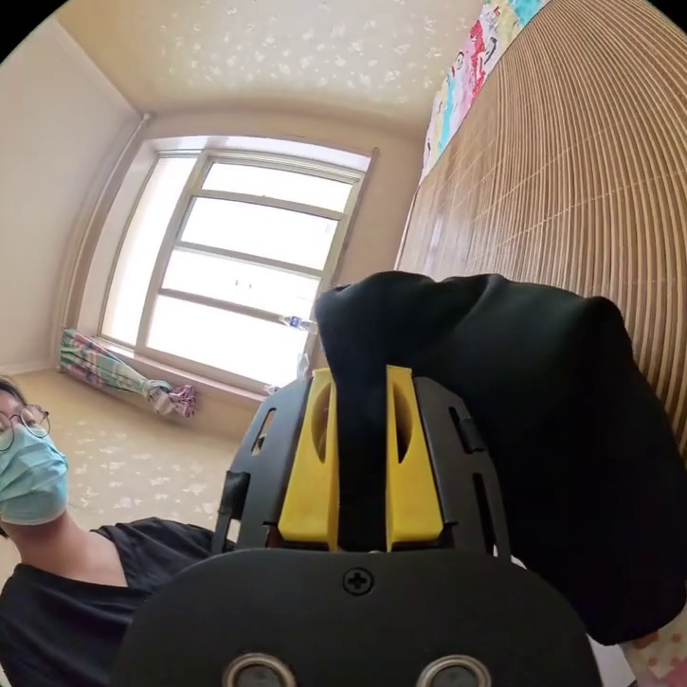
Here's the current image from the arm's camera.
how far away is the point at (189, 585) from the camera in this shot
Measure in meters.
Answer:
0.03 meters.
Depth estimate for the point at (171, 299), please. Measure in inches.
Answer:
79 inches.
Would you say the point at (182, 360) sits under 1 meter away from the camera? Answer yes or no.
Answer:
No.
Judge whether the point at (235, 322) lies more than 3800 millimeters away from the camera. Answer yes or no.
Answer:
No.
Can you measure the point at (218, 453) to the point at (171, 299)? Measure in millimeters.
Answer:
1341 millimeters.
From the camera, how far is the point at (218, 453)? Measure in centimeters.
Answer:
154 centimeters.
